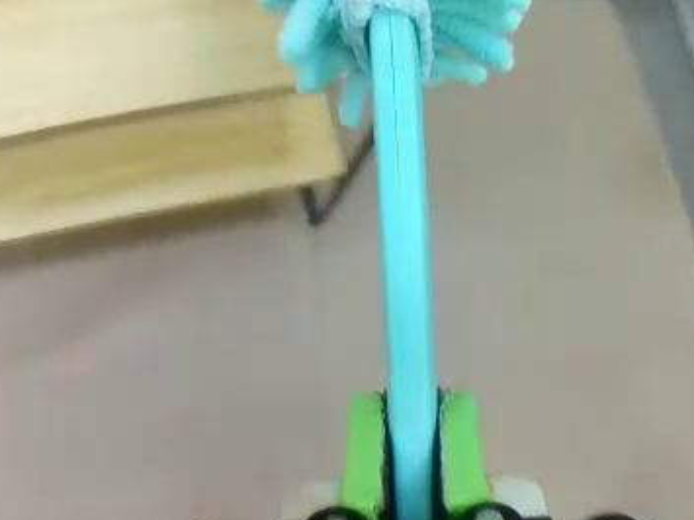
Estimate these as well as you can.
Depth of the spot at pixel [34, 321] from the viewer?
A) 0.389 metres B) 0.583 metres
B
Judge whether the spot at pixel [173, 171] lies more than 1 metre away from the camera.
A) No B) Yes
A
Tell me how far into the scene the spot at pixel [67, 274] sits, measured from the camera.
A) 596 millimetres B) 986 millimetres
A
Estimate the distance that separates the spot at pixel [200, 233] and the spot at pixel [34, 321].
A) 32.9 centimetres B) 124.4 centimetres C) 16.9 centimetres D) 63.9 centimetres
C
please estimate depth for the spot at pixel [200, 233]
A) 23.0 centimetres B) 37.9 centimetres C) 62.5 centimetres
C
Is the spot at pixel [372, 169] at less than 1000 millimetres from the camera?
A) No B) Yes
B
